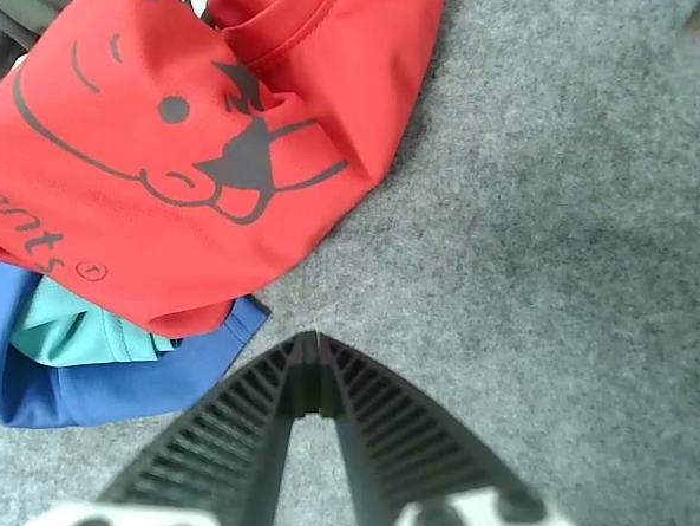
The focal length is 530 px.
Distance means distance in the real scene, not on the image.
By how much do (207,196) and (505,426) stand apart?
156mm

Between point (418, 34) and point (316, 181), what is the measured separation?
0.249 ft

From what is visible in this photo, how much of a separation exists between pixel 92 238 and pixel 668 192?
233mm

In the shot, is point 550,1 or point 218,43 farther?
point 550,1

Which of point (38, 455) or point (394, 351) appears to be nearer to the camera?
point (394, 351)

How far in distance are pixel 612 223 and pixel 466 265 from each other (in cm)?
6.3

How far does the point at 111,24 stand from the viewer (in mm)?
169

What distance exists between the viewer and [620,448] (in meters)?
0.222

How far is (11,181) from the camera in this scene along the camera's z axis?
18.4cm

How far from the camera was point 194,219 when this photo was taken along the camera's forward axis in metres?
0.200

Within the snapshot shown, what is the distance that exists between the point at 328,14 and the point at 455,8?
0.219 feet

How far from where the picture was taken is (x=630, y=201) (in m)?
0.228

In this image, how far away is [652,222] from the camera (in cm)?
22.6

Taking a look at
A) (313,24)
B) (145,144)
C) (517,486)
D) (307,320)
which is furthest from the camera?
(307,320)

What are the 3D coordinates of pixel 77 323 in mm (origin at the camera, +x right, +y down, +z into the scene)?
(-124, 27, 243)

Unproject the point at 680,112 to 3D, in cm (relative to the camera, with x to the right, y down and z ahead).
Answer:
(14.0, -6.4, 22.6)

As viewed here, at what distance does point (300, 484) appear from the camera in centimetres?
24.3

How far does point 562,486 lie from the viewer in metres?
0.224

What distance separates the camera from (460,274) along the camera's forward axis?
238mm

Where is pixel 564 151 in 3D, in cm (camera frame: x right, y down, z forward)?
(9.4, -4.9, 23.4)

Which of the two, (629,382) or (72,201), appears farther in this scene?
(629,382)

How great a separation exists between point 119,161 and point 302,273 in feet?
0.315

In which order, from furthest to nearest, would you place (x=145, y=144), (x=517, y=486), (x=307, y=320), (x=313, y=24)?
(x=307, y=320) > (x=313, y=24) > (x=145, y=144) > (x=517, y=486)
